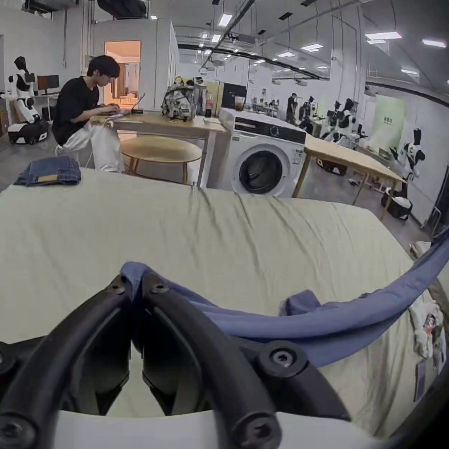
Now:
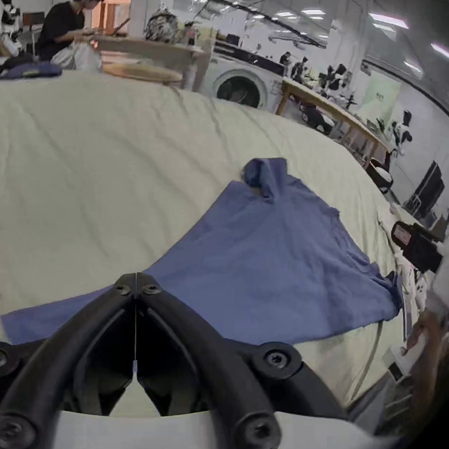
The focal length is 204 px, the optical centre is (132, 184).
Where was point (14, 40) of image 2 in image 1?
[30, 107]
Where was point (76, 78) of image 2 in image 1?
[96, 186]
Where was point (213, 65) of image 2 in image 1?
[235, 143]
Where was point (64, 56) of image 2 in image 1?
[80, 138]
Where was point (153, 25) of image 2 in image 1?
[170, 101]
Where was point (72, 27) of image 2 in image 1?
[87, 105]
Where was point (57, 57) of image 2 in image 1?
[73, 139]
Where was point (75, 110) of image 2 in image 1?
[103, 256]
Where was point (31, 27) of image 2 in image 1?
[46, 90]
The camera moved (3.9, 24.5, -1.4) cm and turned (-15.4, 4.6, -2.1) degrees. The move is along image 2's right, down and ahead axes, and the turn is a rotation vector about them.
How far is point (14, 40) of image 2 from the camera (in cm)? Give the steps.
Match in image 1: (30, 107)
Lens distortion: too large to triangulate
Estimated depth ~ 250.0 cm
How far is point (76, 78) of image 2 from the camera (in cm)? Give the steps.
Match in image 1: (96, 186)
Lens distortion: too large to triangulate
Estimated depth ~ 77.1 cm
